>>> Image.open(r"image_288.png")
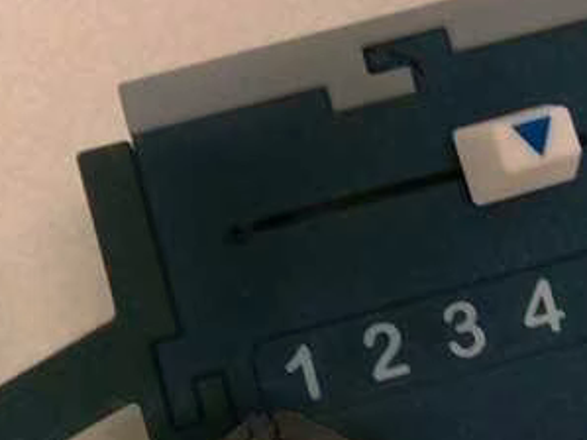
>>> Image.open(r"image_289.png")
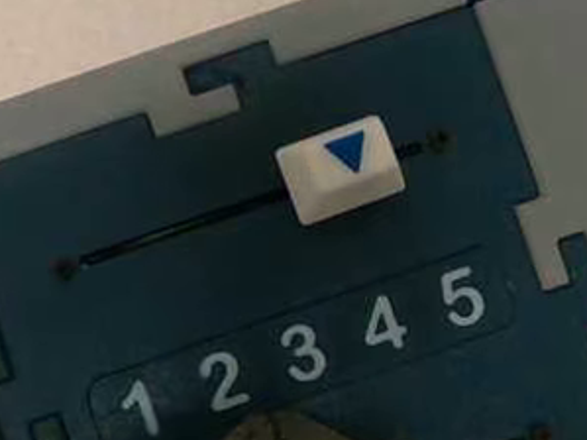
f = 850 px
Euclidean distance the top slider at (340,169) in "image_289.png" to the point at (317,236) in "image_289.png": 0.018m.
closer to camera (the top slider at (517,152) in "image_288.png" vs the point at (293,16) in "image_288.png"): The top slider at (517,152) in "image_288.png".
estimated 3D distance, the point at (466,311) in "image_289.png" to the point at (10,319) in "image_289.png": 0.080m.
